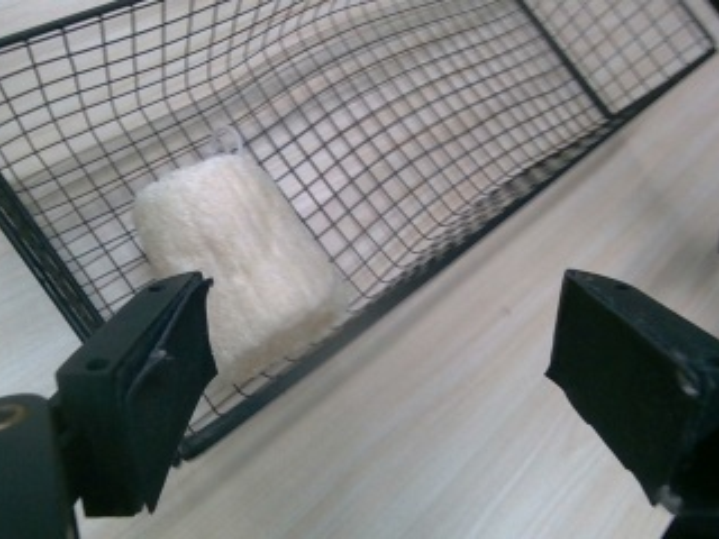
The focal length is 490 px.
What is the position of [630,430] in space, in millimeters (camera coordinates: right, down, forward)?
(42, 25, 78)

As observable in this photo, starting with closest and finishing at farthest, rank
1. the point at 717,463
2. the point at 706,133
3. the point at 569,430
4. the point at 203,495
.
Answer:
the point at 717,463, the point at 203,495, the point at 569,430, the point at 706,133

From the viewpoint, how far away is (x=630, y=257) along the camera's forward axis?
1.095ft

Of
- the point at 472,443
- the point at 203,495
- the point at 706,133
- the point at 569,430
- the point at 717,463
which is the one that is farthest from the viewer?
the point at 706,133

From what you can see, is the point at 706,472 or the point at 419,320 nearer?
the point at 706,472

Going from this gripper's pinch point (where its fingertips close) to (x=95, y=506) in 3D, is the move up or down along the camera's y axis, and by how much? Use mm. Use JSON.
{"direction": "down", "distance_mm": 27}

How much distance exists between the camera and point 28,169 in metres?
0.213

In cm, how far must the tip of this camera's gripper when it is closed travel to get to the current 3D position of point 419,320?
15.4

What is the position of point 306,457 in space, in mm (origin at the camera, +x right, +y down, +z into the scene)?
(-25, 86, 222)

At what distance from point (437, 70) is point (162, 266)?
0.767ft

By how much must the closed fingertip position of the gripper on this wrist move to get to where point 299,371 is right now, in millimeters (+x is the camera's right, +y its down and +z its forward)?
(-23, 25, 36)

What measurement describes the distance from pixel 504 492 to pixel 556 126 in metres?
0.244

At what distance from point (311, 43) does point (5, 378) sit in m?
0.239

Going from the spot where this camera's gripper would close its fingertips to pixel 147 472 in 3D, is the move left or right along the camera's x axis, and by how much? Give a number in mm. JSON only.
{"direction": "left", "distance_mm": 35}

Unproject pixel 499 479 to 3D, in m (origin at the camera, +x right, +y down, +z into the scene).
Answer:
(0.072, 0.108, 0.253)

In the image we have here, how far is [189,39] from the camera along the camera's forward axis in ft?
0.843

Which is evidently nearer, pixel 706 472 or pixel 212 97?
pixel 706 472

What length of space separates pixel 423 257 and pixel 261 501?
14.5 centimetres

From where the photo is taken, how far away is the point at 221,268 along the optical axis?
17.2 centimetres

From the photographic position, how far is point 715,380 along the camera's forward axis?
6.5cm

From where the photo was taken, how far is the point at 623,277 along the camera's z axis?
1.070 feet

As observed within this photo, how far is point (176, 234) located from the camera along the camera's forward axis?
6.94 inches

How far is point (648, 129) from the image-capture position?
1.252 ft

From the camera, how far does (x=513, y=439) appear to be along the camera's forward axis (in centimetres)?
26.3

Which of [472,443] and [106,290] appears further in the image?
[472,443]

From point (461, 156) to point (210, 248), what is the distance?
0.191 metres

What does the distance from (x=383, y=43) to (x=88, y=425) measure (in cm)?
30.7
